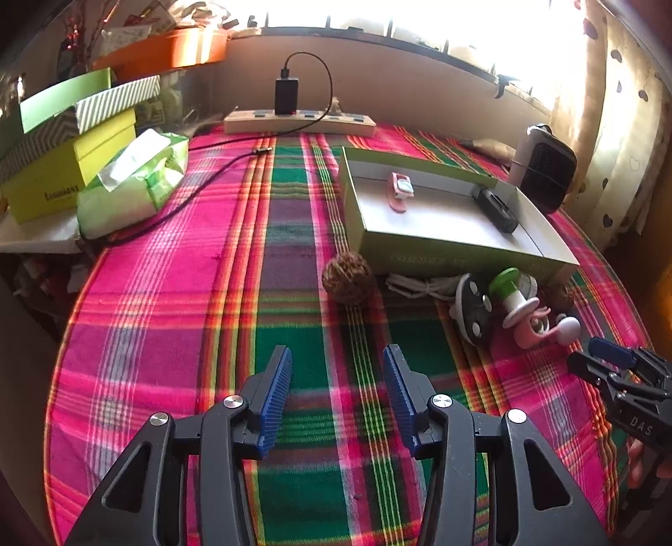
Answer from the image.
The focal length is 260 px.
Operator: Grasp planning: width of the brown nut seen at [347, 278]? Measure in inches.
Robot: About 1.2 inches across.
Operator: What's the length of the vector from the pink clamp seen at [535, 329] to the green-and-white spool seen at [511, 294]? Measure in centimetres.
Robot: Around 3.8 centimetres.
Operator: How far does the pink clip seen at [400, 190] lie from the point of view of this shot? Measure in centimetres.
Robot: It's roughly 21.3 centimetres from the lens.
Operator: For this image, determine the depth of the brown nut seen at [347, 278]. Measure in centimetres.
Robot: Its depth is about 13.6 centimetres.
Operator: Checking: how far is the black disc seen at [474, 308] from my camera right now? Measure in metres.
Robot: The black disc seen at [474, 308] sits about 0.137 metres away.
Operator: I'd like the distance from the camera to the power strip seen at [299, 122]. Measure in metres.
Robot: It's 0.349 metres away.
